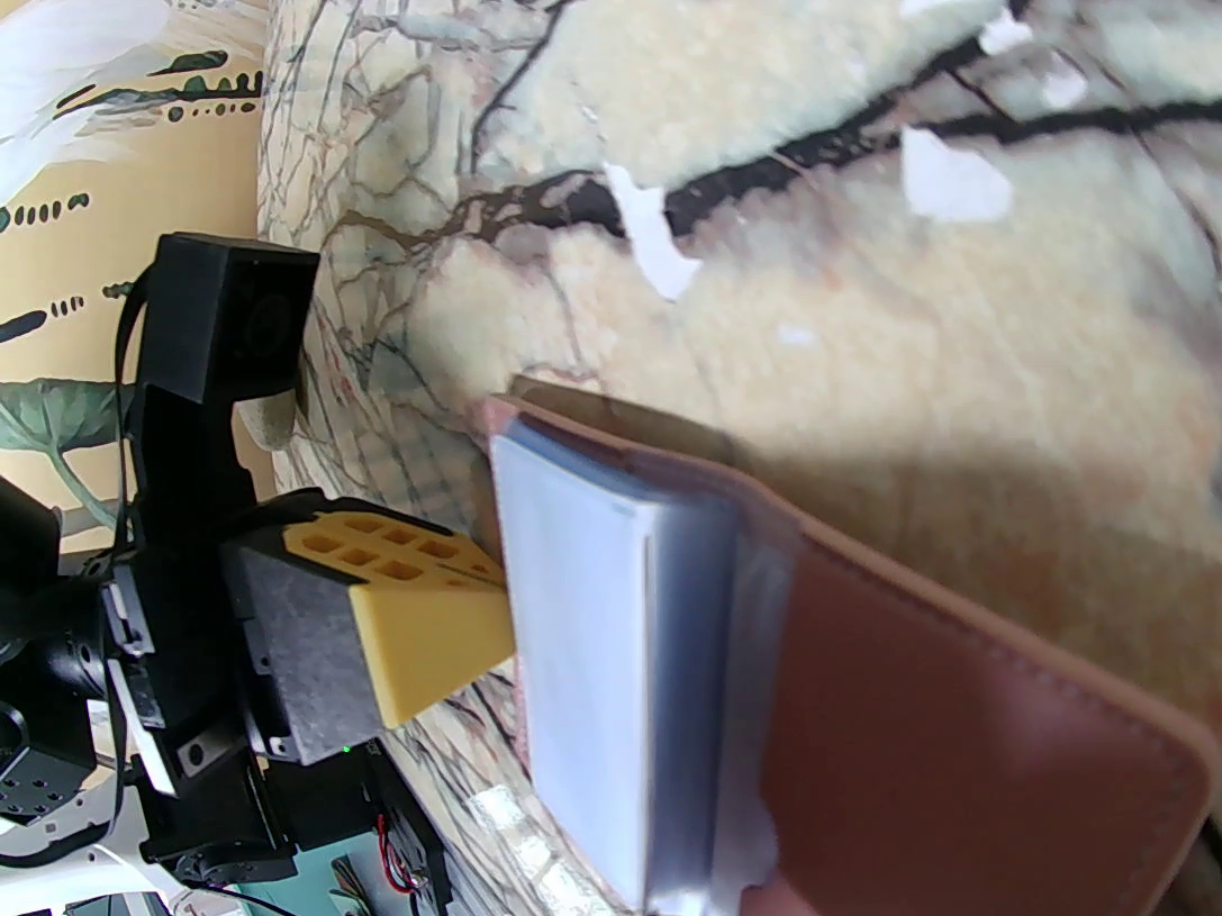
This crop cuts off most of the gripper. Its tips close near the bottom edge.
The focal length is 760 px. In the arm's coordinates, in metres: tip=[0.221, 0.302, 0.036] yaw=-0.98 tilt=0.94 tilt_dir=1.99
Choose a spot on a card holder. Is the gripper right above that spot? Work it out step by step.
Card holder: at (957, 782)
Where the gripper would land: (790, 821)
Error right in the picture ≈ 0.025 m
Error up in the picture ≈ 0.023 m
Picture right, in the arm's axes = (cos(yaw), sin(yaw)) = (cos(-0.98), sin(-0.98)) = (0.557, -0.830)
Picture up, in the arm's axes = (-sin(yaw), cos(yaw)) = (0.830, 0.557)
Move = error right × picture right + error up × picture up = 0.025 × (0.557, -0.830) + 0.023 × (0.830, 0.557) = (0.033, -0.008) m
Goal = tip + move = (0.221, 0.302) + (0.033, -0.008) = (0.254, 0.294) m
Distance to move = √(0.033² + (-0.008)²) = 0.034 m
Lined up (within 0.02 m)? 0.034 ≥ 0.02, so no
